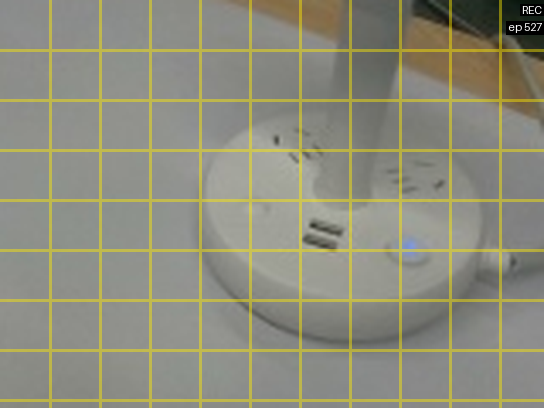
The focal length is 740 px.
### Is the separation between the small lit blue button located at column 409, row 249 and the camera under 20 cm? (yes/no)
no

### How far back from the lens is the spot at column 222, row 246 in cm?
28.8

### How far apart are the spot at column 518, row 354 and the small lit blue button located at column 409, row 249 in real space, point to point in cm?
6.0

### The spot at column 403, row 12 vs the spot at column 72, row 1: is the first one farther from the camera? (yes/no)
no

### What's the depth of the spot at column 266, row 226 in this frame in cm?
29.4

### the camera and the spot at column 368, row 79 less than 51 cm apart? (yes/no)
yes

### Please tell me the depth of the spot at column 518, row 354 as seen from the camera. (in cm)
29.6

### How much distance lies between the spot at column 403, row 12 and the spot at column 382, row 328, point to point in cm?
11.4

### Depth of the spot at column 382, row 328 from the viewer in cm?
28.0

